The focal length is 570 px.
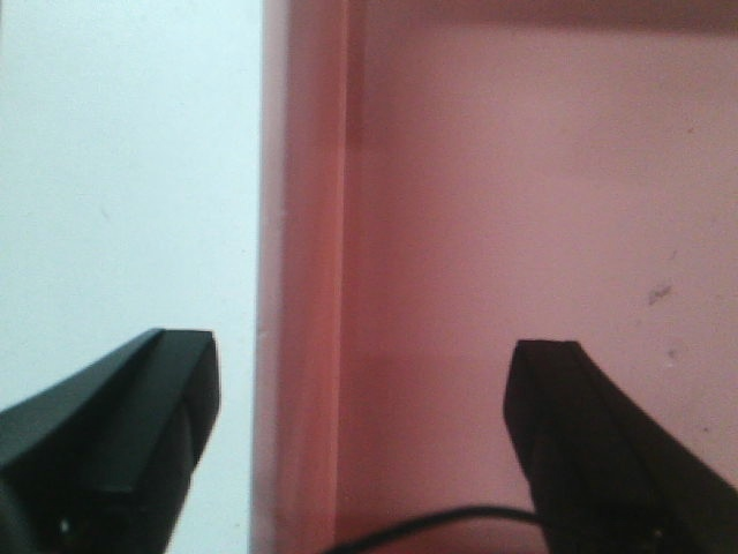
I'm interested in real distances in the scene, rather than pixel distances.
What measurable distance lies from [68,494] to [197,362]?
0.109ft

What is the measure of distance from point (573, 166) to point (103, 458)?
171 millimetres

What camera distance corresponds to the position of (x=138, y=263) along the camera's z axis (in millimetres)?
221

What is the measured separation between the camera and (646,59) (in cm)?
19.4

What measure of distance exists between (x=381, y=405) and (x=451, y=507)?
0.158 ft

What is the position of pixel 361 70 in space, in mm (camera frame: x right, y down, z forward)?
(2, -65, 206)

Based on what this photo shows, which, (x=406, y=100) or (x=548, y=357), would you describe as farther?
(x=406, y=100)

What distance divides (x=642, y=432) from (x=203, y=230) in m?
0.171

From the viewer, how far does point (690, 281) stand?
7.94 inches

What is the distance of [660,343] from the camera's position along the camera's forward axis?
20.6cm

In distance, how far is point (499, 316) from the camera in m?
0.212

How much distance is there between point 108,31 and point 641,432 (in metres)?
0.211

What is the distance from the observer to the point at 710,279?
0.668 feet

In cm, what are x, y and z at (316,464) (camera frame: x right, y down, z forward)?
(-1.4, 7.7, 20.5)

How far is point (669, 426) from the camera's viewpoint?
21.5 centimetres

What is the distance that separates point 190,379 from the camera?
99mm

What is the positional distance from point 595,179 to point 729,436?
10.5cm

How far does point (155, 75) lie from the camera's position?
21.4 centimetres

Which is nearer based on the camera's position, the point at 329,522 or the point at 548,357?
the point at 548,357

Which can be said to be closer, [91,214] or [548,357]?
[548,357]

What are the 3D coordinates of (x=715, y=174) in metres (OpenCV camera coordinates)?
(0.126, -0.027, 0.201)
